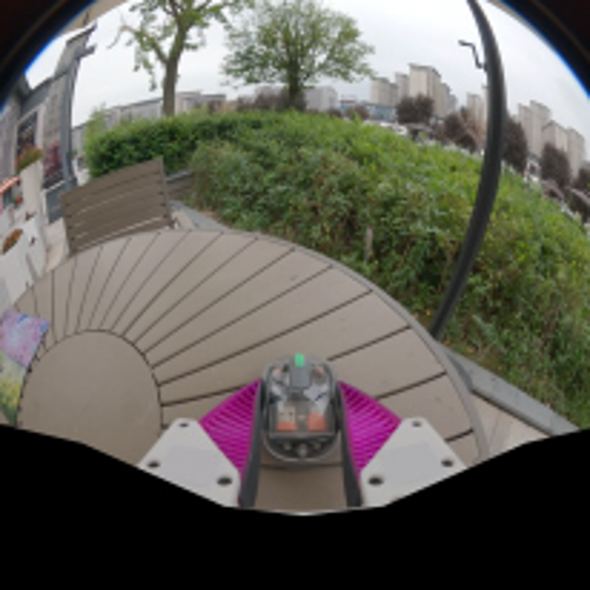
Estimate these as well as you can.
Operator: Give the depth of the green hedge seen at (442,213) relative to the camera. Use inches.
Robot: Around 43.6 inches
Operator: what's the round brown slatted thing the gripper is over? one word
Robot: Table
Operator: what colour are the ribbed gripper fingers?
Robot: They're bright magenta.
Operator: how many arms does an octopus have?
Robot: An octopus has eight arms.
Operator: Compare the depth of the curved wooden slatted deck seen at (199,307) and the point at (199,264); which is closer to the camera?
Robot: The curved wooden slatted deck seen at (199,307)
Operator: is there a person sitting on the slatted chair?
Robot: No, the chair is empty.
